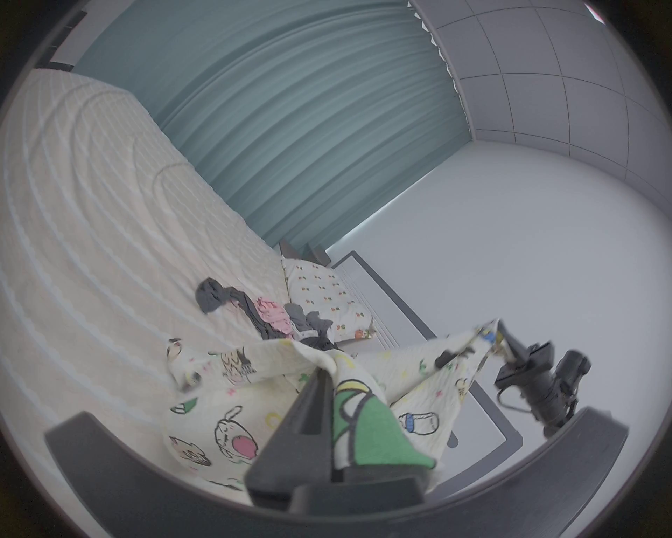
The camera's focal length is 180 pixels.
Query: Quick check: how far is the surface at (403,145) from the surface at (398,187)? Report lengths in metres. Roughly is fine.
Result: 0.4 m
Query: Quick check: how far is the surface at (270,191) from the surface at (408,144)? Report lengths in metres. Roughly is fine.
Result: 1.3 m
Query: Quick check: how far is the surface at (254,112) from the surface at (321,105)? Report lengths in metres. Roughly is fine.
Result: 0.5 m
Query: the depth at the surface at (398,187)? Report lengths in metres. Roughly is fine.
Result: 1.7 m
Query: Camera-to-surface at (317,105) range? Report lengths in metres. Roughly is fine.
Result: 1.1 m
